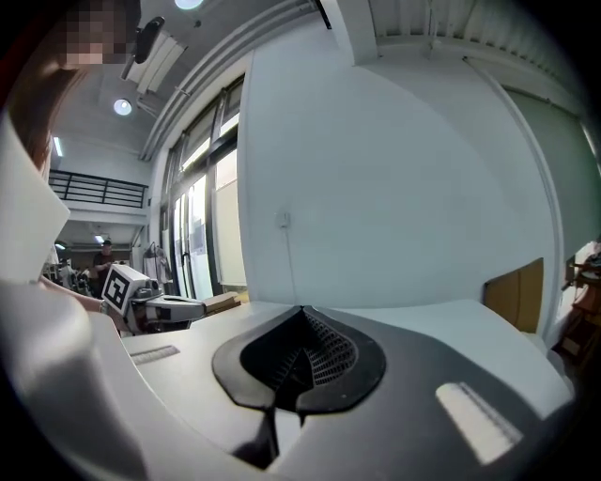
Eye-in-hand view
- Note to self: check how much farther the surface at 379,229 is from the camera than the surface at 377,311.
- About 165 mm.
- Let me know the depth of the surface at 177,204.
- About 2464 mm.
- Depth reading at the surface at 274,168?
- About 927 mm.
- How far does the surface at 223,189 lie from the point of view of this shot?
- About 1751 mm.
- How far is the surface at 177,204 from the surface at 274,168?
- About 2972 mm.
